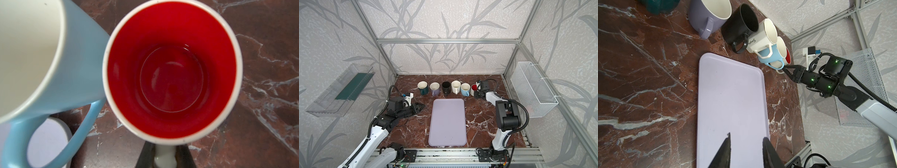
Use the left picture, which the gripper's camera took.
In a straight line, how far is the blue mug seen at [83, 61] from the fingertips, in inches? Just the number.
3.0

